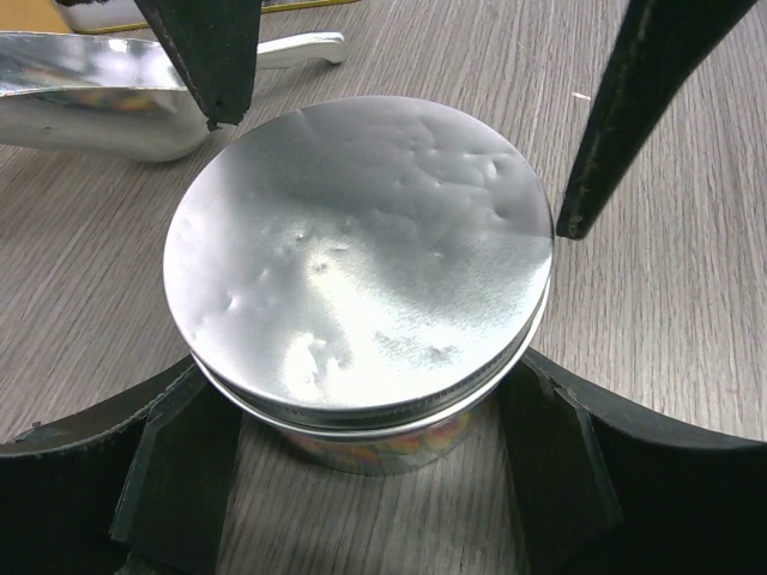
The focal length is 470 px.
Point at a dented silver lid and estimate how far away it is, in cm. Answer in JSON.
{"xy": [360, 258], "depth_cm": 9.4}
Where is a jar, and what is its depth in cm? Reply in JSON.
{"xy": [360, 439], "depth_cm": 8.8}
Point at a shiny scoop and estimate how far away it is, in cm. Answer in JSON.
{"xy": [96, 103], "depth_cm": 15.2}
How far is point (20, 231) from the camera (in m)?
0.19
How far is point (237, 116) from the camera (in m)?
0.13
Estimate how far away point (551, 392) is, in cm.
9.8
